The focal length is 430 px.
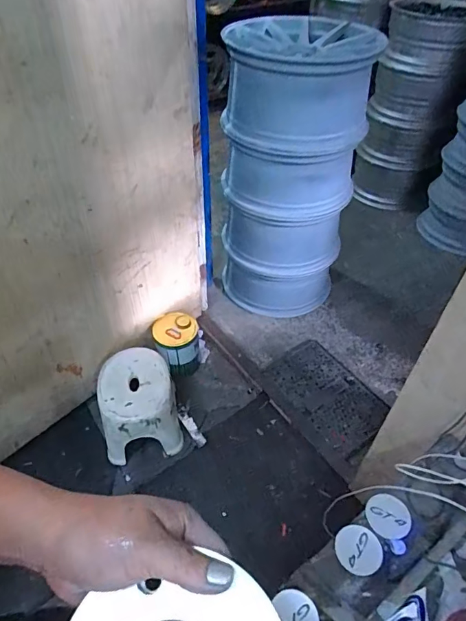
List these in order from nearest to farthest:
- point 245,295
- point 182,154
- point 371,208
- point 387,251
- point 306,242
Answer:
1. point 182,154
2. point 306,242
3. point 245,295
4. point 387,251
5. point 371,208

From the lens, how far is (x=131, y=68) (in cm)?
106.4

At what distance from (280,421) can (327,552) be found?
789 millimetres

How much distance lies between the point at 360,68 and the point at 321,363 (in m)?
1.03

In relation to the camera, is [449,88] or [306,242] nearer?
[306,242]

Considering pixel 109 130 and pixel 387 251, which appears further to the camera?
pixel 387 251

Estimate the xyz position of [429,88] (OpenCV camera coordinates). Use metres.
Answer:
(0.945, -1.068, 2.077)

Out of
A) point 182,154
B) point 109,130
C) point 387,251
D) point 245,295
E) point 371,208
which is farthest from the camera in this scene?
point 371,208

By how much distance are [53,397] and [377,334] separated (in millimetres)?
1274

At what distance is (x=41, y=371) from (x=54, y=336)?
12.9 centimetres

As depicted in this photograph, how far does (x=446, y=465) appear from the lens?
0.82 m

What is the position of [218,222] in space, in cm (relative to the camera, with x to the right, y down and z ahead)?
(-8.1, -48.4, 236.4)

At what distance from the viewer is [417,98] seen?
2099 millimetres

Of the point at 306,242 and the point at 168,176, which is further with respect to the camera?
the point at 306,242

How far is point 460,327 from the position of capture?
2.486ft

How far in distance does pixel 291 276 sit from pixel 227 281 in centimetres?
36.4

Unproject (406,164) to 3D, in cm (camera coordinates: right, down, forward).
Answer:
(92.3, -77.7, 229.4)

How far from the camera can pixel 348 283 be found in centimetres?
202.5

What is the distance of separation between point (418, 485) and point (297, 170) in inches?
42.56

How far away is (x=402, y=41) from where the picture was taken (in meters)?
2.10

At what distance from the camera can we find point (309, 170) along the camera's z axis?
4.900ft

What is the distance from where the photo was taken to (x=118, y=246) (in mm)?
1250

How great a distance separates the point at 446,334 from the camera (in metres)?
0.78
